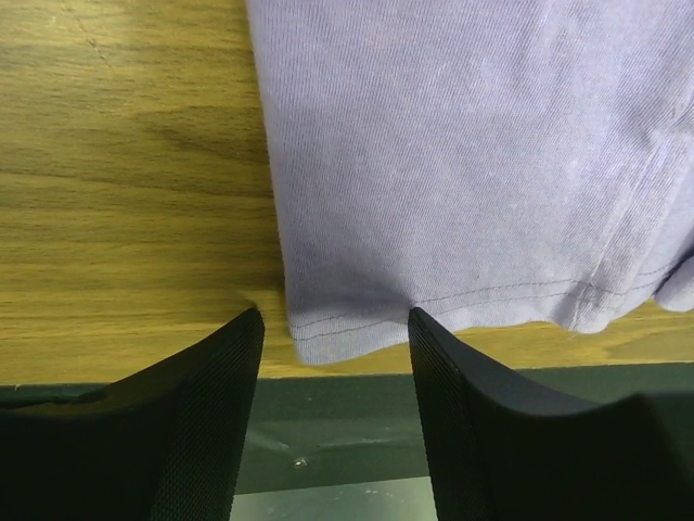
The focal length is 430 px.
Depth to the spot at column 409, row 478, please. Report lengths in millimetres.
Roughly 295 mm
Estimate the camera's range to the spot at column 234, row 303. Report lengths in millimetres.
Roughly 146 mm
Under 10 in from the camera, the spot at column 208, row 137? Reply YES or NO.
YES
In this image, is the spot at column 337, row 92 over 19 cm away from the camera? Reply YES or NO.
NO
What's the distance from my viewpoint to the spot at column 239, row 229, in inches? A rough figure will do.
Roughly 5 in
